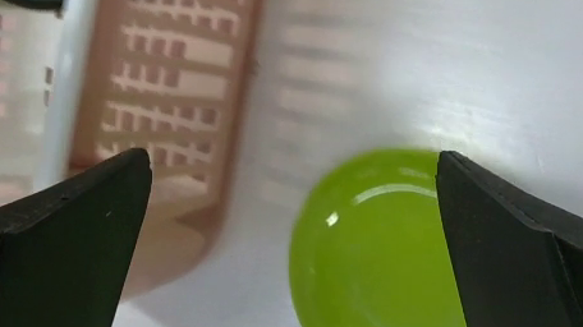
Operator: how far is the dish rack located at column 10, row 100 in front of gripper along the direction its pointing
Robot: 23.0 centimeters ahead.
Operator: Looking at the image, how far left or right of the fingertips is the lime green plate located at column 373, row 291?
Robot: Roughly 4.4 centimeters to the right.
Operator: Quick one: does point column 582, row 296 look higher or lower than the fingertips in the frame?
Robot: In the frame, point column 582, row 296 appears lower than the fingertips.
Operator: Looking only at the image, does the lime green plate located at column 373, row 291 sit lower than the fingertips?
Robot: Yes.
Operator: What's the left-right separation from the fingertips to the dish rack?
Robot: 29.1 centimeters to the left, approximately.
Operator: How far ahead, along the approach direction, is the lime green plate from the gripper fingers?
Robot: The lime green plate is 2.5 centimeters ahead.
